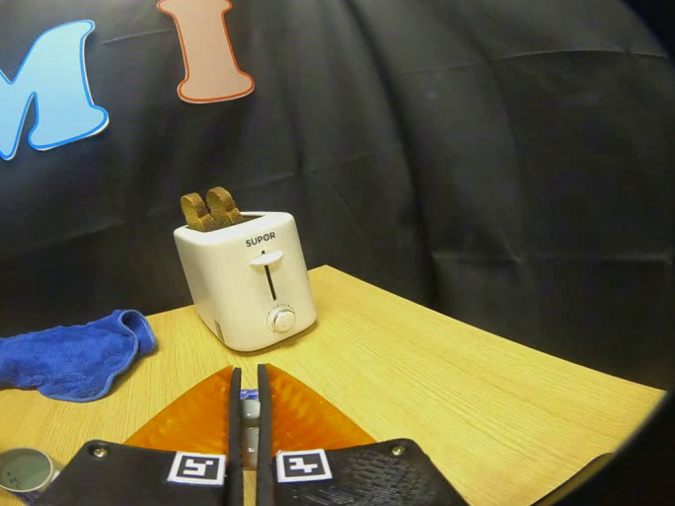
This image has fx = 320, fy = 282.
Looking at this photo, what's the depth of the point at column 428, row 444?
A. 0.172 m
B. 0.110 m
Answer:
A. 0.172 m
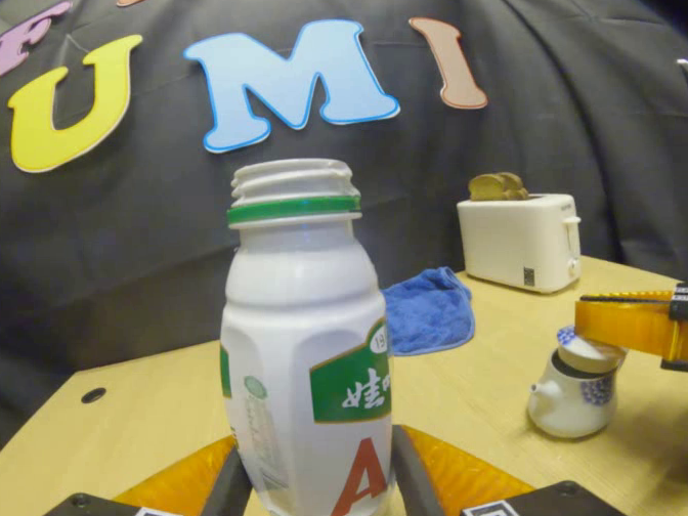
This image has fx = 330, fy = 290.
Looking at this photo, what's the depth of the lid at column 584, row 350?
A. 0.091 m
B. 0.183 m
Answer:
B. 0.183 m
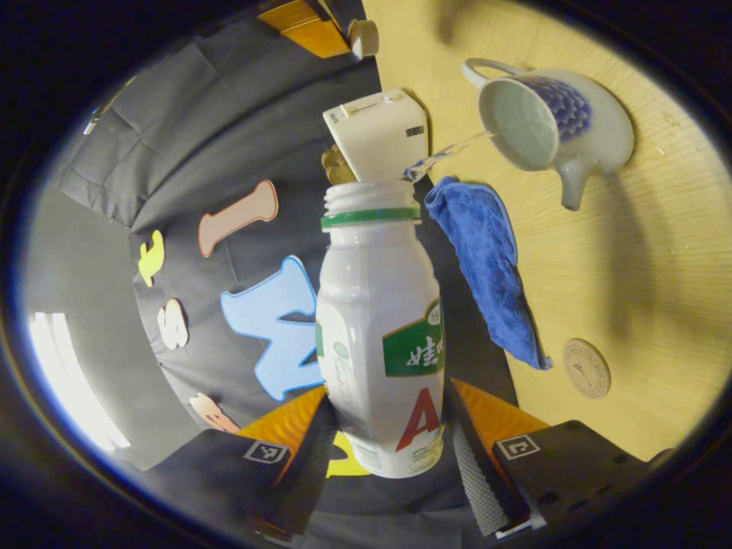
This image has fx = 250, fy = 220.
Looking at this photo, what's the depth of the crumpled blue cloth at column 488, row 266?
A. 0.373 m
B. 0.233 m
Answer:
A. 0.373 m
